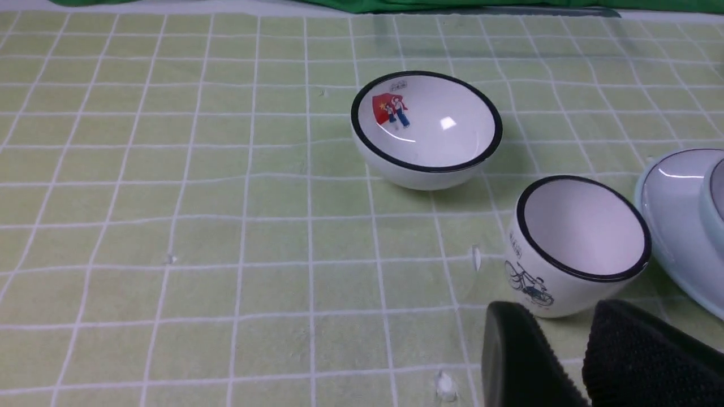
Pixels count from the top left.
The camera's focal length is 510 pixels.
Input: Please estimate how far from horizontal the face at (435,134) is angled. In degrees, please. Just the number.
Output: 28
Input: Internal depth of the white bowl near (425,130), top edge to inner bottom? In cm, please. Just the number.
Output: 4.3
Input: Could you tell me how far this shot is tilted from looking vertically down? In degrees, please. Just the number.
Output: 39
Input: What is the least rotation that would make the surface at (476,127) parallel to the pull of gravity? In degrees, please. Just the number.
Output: 28
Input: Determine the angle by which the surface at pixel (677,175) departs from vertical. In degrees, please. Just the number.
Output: 69
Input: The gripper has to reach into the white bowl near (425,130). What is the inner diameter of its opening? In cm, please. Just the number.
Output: 10.2
